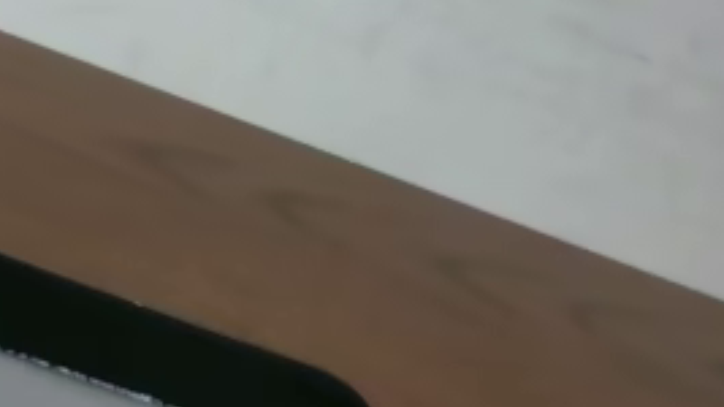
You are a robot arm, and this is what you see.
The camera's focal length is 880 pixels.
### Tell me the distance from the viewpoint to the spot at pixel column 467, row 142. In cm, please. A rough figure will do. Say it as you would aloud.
Sixty-three centimetres.

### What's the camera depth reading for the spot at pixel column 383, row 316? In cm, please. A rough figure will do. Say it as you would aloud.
Forty-eight centimetres.

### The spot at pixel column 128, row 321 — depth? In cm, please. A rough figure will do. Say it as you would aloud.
Thirty-three centimetres.

